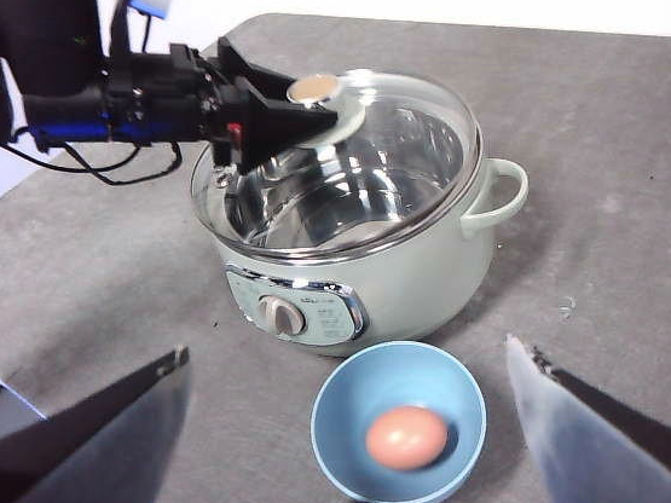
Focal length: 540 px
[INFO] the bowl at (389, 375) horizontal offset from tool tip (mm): right by 27
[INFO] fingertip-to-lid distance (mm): 410
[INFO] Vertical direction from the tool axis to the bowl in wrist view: down
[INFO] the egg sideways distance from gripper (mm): right by 36
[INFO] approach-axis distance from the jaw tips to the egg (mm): 192
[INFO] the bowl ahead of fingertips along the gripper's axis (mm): 243
